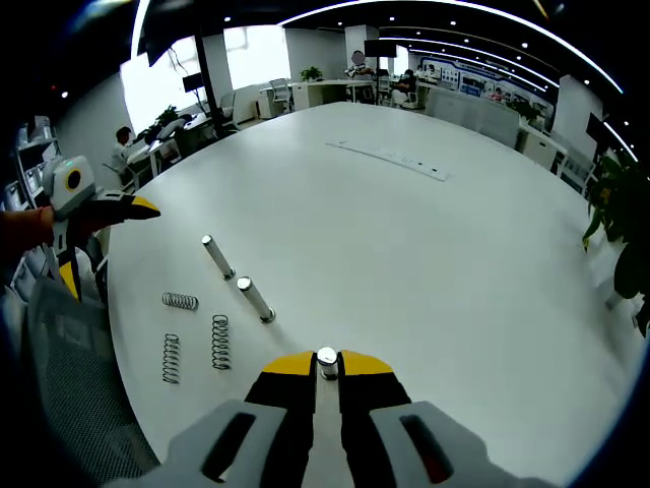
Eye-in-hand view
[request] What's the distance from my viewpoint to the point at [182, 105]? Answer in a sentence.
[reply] The camera is separated from the point at [182, 105] by 264.5 cm.
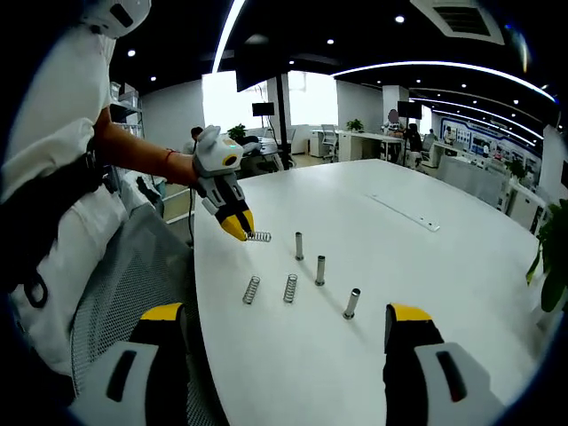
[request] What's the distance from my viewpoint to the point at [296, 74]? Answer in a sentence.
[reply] The camera is separated from the point at [296, 74] by 398.3 cm.
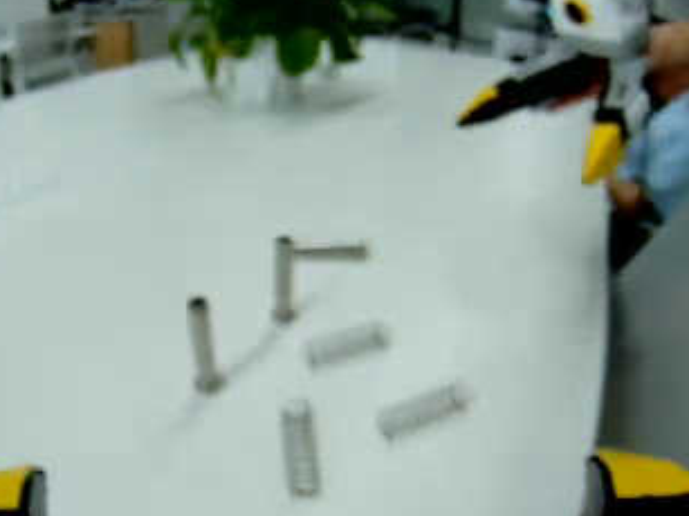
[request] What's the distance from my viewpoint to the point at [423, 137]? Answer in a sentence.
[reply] The camera is separated from the point at [423, 137] by 67.3 cm.
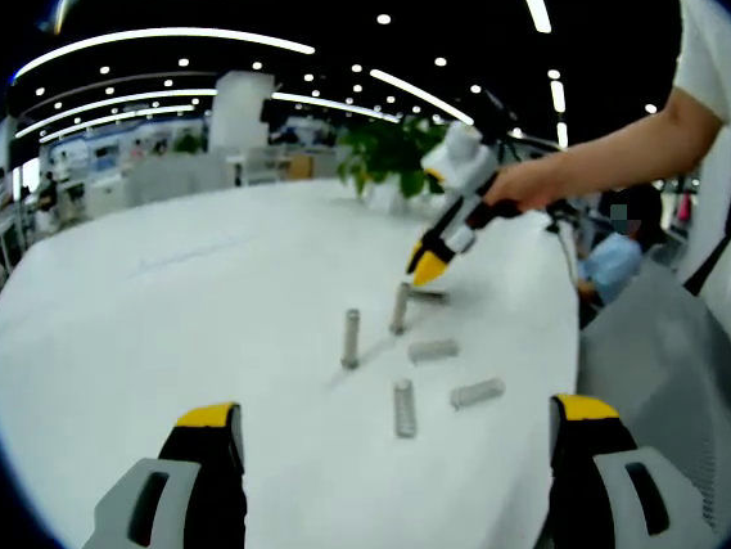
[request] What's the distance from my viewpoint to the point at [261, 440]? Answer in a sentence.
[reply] The camera is separated from the point at [261, 440] by 15.9 cm.
